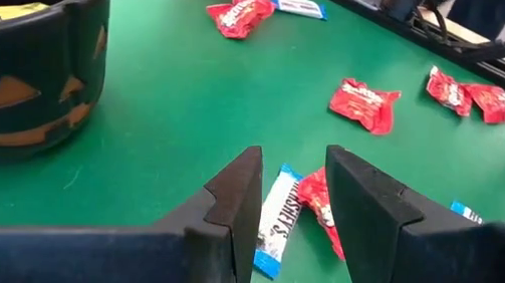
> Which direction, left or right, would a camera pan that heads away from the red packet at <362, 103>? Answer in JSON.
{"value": "left"}
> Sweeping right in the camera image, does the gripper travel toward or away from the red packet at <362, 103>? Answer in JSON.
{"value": "toward"}
